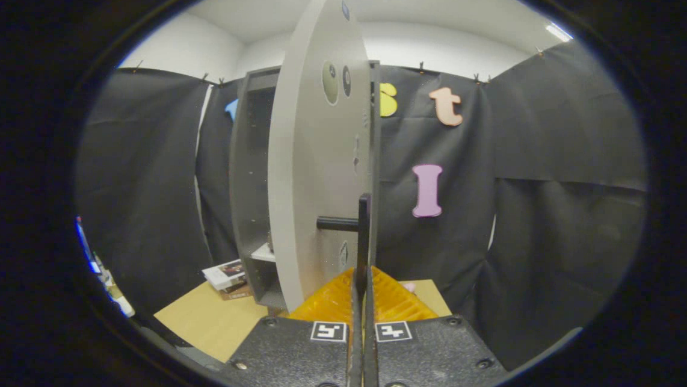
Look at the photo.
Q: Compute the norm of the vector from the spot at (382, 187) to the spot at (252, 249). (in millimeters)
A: Just about 661 mm.
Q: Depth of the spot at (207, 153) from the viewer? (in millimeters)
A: I'd say 976 mm.
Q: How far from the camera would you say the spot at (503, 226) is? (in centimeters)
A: Maybe 75.6 cm.
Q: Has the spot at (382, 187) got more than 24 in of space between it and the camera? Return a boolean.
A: true
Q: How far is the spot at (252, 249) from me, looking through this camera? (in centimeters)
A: Close to 51.7 cm.
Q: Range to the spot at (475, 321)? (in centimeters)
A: The depth is 76.6 cm.
